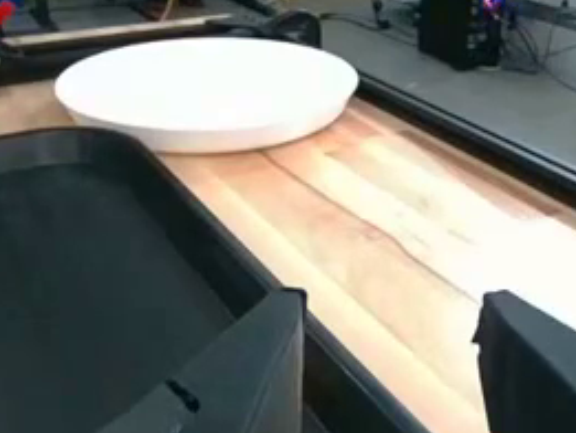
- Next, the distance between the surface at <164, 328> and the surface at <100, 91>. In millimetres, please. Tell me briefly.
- Roughly 330 mm.
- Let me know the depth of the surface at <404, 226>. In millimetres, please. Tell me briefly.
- Around 448 mm.
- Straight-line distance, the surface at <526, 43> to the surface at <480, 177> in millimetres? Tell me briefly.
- 3456 mm or so.
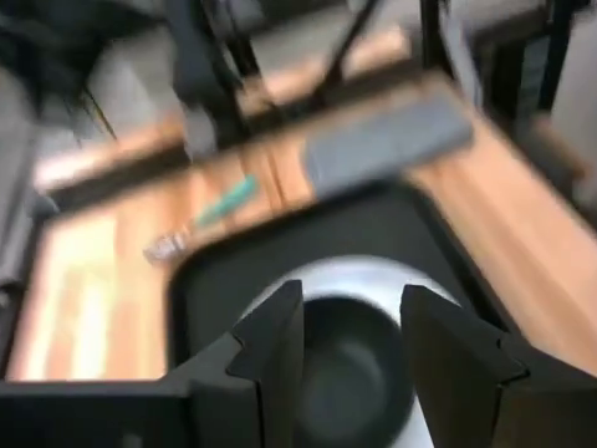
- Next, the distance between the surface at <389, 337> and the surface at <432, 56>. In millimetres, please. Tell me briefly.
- Roughly 513 mm.
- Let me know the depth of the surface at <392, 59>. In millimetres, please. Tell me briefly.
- Around 743 mm.
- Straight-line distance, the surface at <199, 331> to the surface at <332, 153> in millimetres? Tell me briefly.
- 324 mm or so.
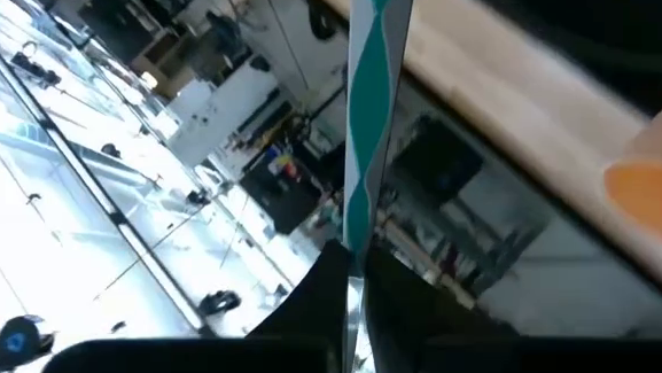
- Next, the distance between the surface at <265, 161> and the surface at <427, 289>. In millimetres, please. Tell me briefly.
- Roughly 3278 mm.
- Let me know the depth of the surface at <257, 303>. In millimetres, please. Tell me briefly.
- Around 3832 mm.
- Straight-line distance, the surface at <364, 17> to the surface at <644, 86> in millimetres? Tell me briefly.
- 292 mm or so.
